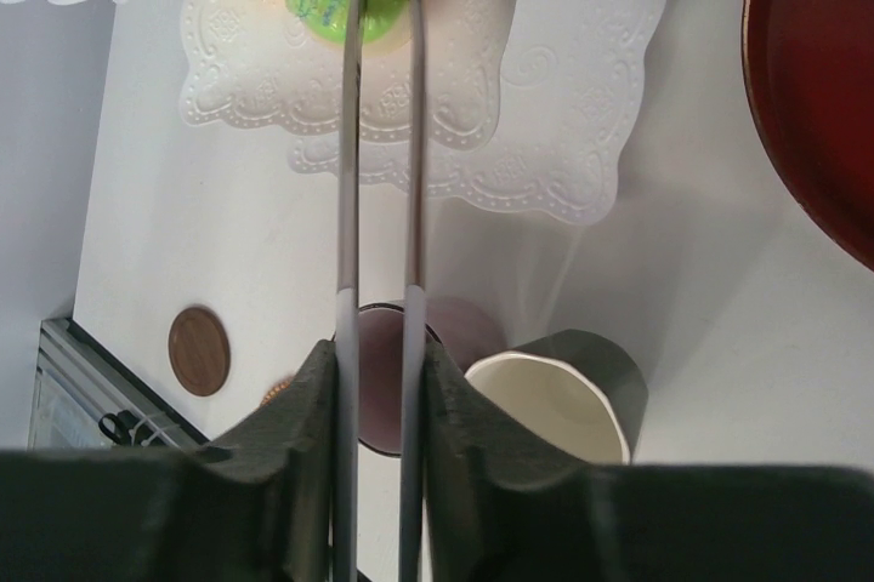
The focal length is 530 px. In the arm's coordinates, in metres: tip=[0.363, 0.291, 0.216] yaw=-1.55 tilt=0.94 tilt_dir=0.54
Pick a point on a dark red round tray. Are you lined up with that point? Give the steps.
Dark red round tray: at (818, 43)
Spot straight below the gripper: (576, 287)
Gap right in the image ≈ 0.109 m
Gap up in the image ≈ 0.123 m
Image right, in the arm's axes = (cos(yaw), sin(yaw)) = (cos(-1.55), sin(-1.55)) = (0.021, -1.000)
Image up, in the arm's axes = (-sin(yaw), cos(yaw)) = (1.000, 0.021)
Move = gap right × image right + gap up × image up = 0.109 × (0.021, -1.000) + 0.123 × (1.000, 0.021) = (0.125, -0.106) m
Goal = tip + move = (0.363, 0.291) + (0.125, -0.106) = (0.488, 0.185) m
Distance to move = √(0.125² + (-0.106)²) = 0.164 m
Lined up (within 0.02 m)? 0.164 ≥ 0.02, so no
